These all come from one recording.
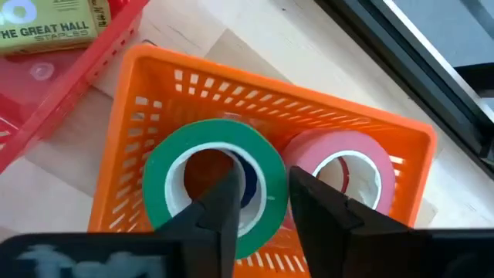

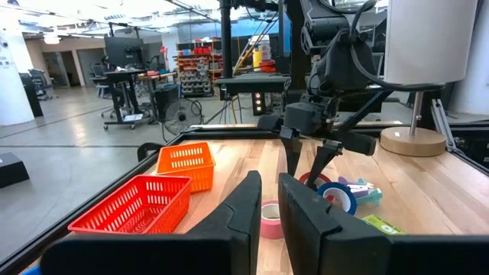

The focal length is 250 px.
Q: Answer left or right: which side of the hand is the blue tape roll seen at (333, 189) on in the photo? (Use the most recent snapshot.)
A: right
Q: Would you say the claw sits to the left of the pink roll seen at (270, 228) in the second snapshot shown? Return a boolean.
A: true
